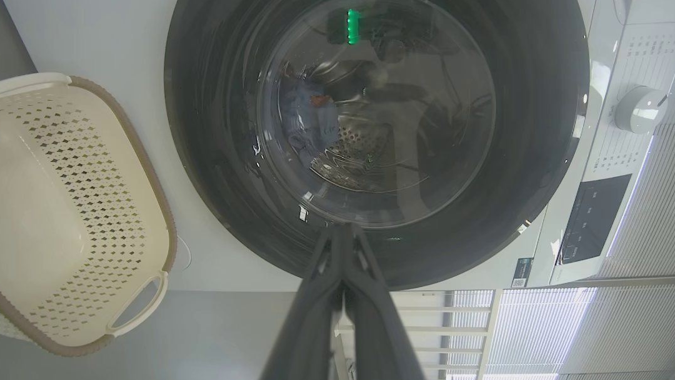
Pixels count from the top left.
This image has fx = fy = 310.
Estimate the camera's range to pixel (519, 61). about 29.1 centimeters
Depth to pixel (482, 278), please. about 46.9 centimeters
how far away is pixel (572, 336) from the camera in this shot about 153.5 centimeters
